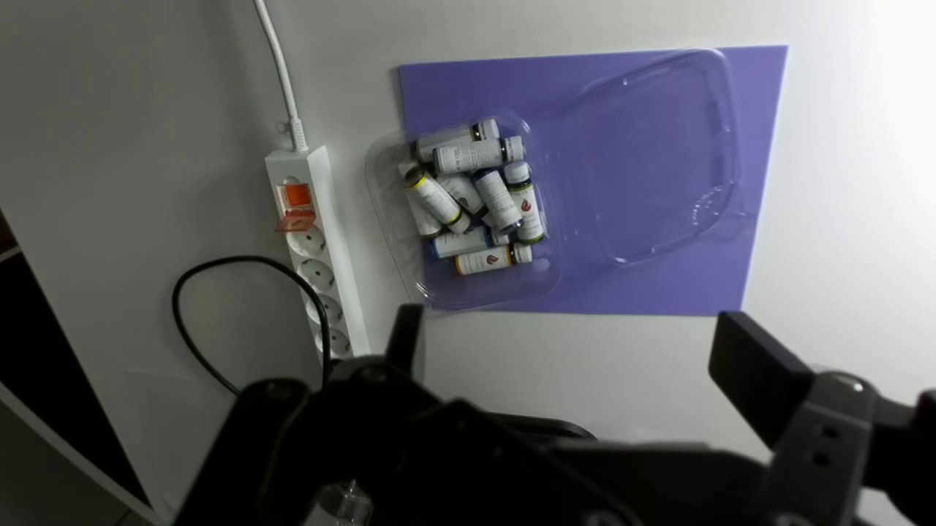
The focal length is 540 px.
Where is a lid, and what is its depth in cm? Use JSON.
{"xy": [648, 123], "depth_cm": 48.0}
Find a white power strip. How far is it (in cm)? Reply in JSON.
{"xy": [319, 254], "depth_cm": 55.0}
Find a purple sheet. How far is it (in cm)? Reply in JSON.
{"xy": [687, 283], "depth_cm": 54.7}
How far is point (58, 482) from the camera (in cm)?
119.2
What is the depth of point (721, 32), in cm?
44.0
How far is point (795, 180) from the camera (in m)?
0.487
